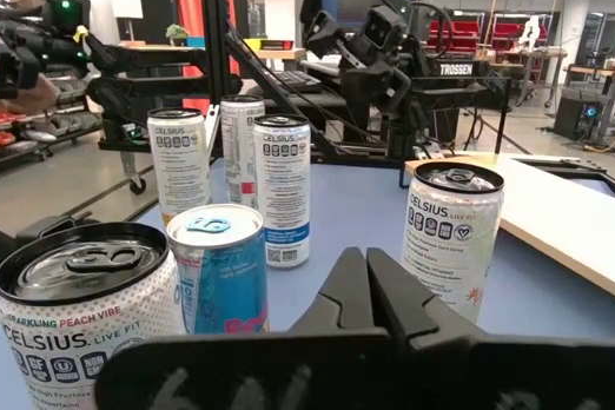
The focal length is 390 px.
Question: If the two were slid sideways, each keeping its distance from the camera, until they overlapped in the picture, which of the white can at (282, 131) or the neighbour can at (216, 235) would be on top?
Answer: the neighbour can

Question: If you ran a tape measure from the lens to each object, which of the neighbour can at (216, 235) or the white can at (282, 131) would give the larger reading?
Answer: the white can

